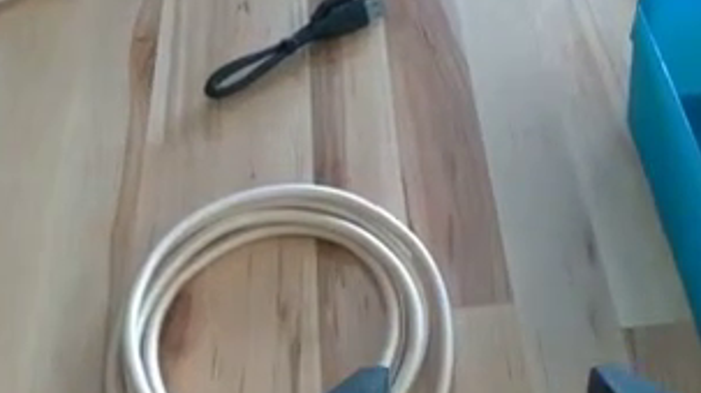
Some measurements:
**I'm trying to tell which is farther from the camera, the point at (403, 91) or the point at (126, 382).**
the point at (403, 91)

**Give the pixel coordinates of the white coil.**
(290, 313)

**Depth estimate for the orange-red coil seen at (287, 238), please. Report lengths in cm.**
not in view

